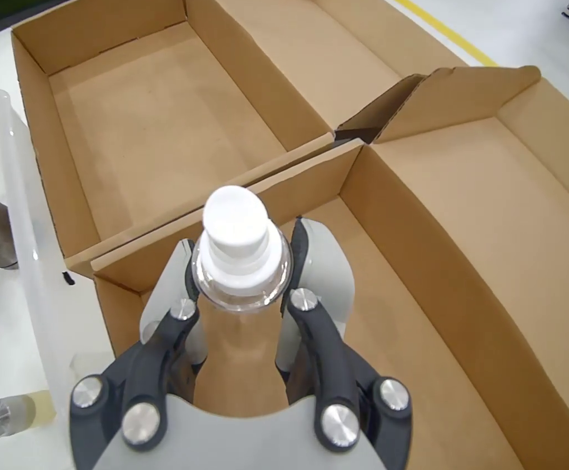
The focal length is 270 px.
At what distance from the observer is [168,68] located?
0.30 m

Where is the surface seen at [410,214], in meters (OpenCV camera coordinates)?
(0.088, -0.015, 0.194)

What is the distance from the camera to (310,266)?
10.3cm

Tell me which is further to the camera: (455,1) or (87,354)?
(455,1)

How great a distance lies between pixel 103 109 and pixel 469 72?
34.9cm

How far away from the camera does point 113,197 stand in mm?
239

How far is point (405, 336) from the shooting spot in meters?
0.21

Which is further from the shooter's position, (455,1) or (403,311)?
(455,1)

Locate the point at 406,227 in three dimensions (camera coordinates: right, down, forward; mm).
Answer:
(88, -6, 201)

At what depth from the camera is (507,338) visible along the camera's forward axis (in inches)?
6.54

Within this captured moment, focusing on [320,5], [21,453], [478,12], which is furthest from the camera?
[478,12]

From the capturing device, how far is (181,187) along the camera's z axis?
247 mm

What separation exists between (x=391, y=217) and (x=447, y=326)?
3.64 inches

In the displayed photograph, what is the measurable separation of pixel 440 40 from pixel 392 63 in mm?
1291

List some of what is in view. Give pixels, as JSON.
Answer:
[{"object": "white cap", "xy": [238, 226]}]

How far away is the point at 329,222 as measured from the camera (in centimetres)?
24.4

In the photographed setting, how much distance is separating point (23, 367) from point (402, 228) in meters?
0.32

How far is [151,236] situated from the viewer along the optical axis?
16.2 centimetres
